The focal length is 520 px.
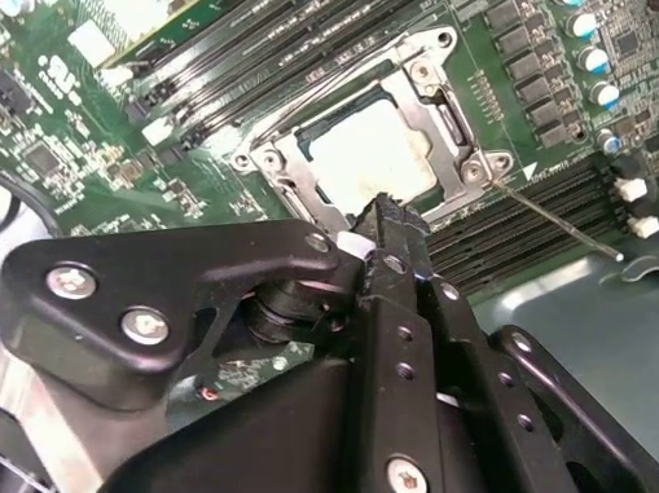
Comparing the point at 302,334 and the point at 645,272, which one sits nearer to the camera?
the point at 302,334

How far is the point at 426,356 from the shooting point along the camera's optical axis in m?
0.088

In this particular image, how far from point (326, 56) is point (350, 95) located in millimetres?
17

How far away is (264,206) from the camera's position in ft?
0.754

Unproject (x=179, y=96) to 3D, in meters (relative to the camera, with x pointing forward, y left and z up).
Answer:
(0.202, 0.058, 0.058)

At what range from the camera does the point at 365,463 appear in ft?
0.200

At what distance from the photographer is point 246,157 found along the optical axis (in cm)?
21.9

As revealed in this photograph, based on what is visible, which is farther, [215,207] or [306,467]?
[215,207]

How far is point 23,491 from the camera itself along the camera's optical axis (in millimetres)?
239

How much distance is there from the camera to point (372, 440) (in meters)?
0.065

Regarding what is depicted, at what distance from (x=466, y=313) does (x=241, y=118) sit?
132mm

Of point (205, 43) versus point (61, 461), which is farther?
point (205, 43)

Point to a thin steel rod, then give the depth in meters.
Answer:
(557, 219), 0.220 meters

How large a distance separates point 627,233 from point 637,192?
0.96 inches

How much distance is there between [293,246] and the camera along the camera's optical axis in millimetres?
107

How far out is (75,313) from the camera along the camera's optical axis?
6.6cm

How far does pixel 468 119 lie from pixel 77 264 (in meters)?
0.167

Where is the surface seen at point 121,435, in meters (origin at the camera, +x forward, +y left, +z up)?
(0.066, 0.027, -0.024)
